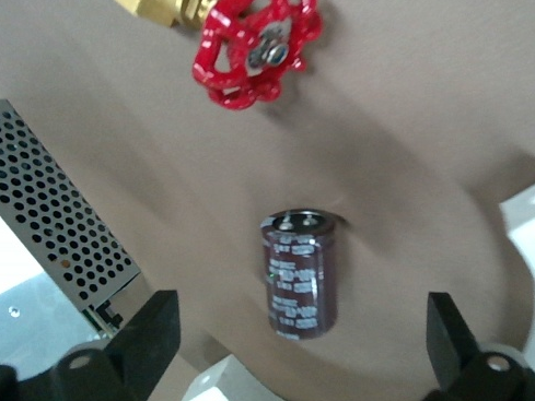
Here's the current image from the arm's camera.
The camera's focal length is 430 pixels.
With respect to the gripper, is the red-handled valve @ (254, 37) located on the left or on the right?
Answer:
Left for the red-handled valve @ (254, 37).
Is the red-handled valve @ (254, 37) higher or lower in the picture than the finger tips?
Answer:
In the picture, the red-handled valve @ (254, 37) appears higher than the finger tips.
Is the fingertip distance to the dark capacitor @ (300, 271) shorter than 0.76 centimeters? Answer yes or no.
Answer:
No
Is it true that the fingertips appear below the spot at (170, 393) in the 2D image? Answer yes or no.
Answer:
No.
